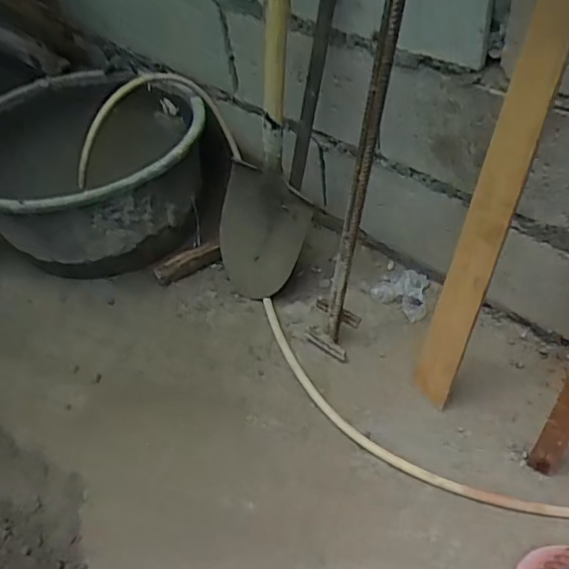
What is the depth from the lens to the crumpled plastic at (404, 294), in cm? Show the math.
Opposite edges: (375, 283), (425, 316)
Actual size across the view ~ 13.9 cm
Size in pixels = sqrt((425 - 375)**2 + (316 - 283)**2) = 60 px
Focal length ~ 560 px
Distance from the camera = focal length * actual size / size in pixels = 560 * 13.9 / 60 = 129.7 cm
